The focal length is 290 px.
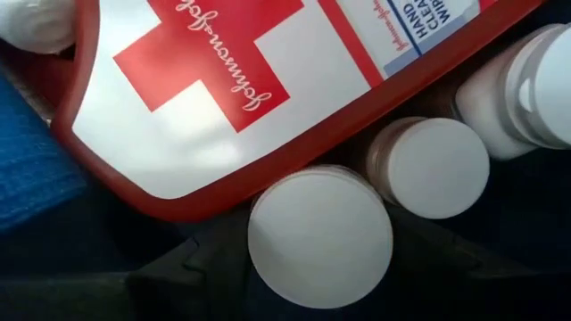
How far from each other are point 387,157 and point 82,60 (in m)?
0.098

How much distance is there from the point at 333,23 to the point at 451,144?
55mm

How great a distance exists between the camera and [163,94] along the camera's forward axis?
8.5 cm

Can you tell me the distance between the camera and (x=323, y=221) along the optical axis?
89 mm

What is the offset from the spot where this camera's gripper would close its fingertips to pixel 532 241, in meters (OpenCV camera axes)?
(0.089, 0.014, 0.010)

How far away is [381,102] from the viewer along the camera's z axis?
8.8 cm

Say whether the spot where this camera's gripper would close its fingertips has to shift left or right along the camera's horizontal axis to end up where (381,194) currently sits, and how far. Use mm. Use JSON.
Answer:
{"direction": "right", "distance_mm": 22}

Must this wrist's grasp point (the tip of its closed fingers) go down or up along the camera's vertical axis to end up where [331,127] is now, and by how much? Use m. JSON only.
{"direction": "up", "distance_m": 0.029}

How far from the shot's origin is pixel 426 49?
0.282 ft

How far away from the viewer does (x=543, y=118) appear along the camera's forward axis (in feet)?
0.293

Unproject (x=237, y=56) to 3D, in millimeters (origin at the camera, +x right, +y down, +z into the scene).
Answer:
(-16, -31, 85)

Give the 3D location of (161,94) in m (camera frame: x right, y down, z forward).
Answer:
(-0.038, -0.020, 0.085)

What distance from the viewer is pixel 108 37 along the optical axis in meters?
0.083

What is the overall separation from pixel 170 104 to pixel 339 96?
5.0 centimetres

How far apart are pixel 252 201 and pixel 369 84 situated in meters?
0.052

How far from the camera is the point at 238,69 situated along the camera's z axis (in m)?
0.085

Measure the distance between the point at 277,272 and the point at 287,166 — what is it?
3.3cm

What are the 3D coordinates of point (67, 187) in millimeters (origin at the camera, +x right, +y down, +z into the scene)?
(-67, 8, 85)

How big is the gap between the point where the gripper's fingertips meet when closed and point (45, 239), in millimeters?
106

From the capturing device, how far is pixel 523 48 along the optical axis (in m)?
0.089

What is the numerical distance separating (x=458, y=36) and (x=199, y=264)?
95 millimetres

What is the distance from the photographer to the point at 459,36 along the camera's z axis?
8.6cm
